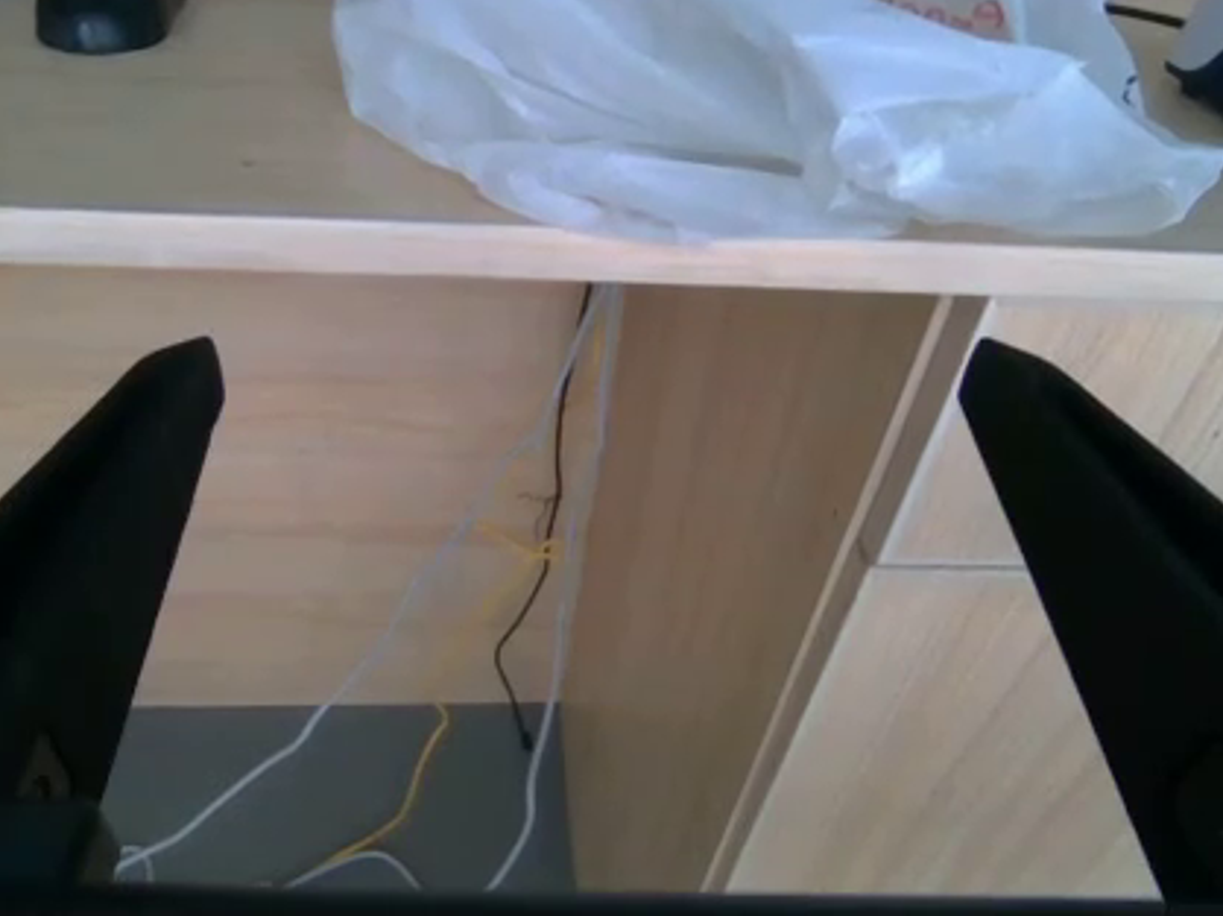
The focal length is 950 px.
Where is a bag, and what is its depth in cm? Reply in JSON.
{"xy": [732, 24], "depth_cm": 23.0}
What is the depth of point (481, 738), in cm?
115.0
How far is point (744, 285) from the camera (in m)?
0.309
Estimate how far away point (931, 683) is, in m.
0.463
